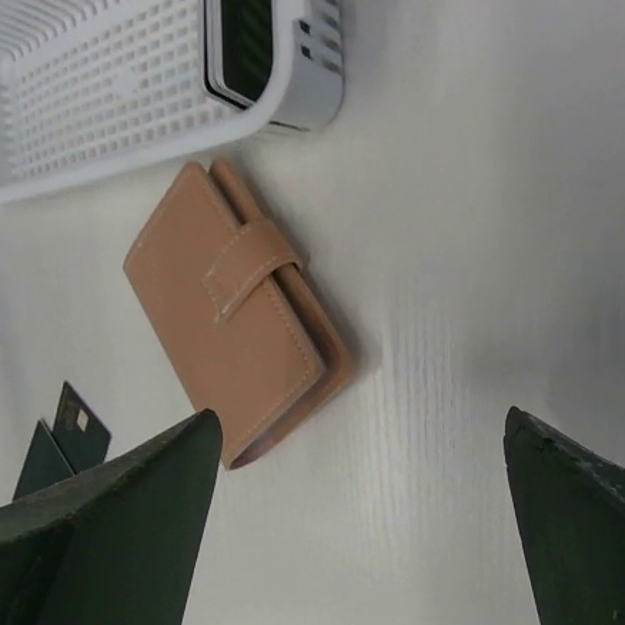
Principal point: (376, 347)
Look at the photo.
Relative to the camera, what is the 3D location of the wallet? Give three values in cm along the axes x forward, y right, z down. (20.3, -4.3, 0.2)
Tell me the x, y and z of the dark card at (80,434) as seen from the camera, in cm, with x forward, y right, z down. (31.9, -17.0, 5.0)
